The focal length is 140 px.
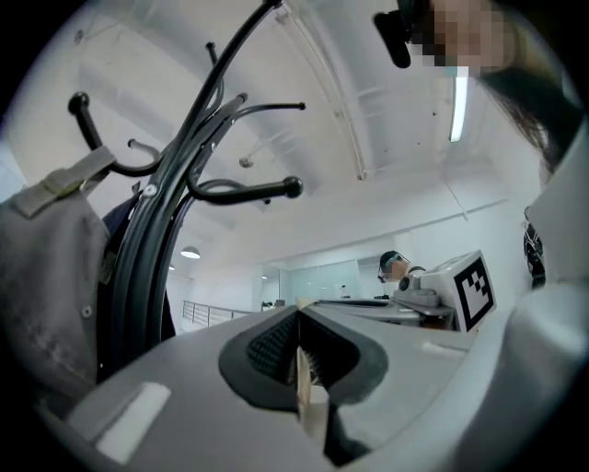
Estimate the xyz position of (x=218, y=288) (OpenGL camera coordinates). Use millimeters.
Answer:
(-2488, -1617, -3979)

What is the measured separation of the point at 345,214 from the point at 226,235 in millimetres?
3794

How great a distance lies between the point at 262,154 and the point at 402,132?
2436mm

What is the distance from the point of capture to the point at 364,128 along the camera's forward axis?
1654mm

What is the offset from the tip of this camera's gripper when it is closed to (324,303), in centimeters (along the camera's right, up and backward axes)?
(2.1, -1.3, -2.1)

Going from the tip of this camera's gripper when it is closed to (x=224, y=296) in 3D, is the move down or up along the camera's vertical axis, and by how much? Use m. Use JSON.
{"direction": "down", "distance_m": 1.721}

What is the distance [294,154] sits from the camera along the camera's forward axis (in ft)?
7.482

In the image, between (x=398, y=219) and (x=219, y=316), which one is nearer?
(x=398, y=219)

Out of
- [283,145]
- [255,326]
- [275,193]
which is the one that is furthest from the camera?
[283,145]

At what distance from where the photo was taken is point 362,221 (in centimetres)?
237.3

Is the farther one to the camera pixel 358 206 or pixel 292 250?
pixel 292 250

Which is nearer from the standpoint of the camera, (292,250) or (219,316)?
(292,250)

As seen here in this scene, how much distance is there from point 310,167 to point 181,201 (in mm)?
2811

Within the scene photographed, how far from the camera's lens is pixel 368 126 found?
5.318 ft

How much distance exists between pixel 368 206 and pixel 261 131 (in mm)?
2272

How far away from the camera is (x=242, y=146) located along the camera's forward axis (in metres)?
2.072

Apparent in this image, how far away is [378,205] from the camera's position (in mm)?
2300

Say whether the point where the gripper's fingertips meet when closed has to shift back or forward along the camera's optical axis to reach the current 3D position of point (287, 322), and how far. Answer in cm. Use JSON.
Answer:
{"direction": "back", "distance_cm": 2.0}

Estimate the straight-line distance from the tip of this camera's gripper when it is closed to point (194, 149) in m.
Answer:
0.202

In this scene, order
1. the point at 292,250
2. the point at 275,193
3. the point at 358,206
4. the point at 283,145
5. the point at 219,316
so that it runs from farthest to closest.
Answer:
the point at 219,316 → the point at 292,250 → the point at 358,206 → the point at 283,145 → the point at 275,193

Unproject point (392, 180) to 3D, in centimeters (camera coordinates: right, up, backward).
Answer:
(189.9, 113.6, -229.3)

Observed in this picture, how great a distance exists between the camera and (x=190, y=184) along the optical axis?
11.4cm

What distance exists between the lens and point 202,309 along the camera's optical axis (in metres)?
4.030

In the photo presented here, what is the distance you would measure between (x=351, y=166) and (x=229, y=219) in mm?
3531

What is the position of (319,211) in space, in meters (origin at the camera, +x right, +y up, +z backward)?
(0.512, 0.565, -2.920)

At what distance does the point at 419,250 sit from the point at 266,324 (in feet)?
8.873

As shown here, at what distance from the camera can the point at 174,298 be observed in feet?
14.480
